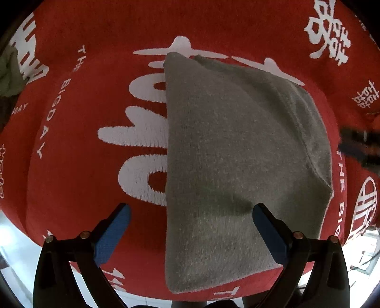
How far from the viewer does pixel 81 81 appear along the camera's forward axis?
204 mm

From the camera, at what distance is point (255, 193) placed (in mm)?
125

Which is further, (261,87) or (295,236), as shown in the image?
(261,87)

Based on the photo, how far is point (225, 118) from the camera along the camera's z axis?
0.137 m

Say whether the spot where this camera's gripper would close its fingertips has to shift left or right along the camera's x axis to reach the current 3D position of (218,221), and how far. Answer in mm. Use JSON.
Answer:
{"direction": "right", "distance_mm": 23}

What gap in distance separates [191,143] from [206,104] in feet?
0.151

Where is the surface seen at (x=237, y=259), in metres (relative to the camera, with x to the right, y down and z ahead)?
(0.044, 0.093, 0.110)

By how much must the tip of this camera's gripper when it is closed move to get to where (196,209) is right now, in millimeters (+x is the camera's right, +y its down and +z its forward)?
(5, 5, -16)

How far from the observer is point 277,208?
0.125 meters

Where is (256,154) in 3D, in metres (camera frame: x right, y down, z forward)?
(0.064, -0.006, 0.132)

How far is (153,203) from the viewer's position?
0.535 ft

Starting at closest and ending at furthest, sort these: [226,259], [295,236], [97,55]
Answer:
[295,236]
[226,259]
[97,55]

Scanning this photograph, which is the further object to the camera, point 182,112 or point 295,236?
point 182,112

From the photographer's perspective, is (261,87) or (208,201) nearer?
(208,201)

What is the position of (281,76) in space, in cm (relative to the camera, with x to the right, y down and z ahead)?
(19.9, -18.7, 23.6)

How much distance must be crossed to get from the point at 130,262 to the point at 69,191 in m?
0.137

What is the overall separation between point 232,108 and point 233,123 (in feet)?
0.060

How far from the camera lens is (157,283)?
0.145m

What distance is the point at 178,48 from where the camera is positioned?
224 millimetres

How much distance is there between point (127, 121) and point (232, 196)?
160 mm

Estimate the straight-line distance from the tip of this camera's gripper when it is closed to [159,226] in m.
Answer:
0.064

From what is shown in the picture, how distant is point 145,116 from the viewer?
0.597 ft

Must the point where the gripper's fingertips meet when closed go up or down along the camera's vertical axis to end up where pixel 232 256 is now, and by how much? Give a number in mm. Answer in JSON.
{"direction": "down", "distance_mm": 54}

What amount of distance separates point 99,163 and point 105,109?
8.3cm

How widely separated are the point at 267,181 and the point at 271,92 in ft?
0.377

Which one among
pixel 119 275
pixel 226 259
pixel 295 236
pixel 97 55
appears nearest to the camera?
pixel 295 236

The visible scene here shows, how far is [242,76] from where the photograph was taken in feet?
0.555
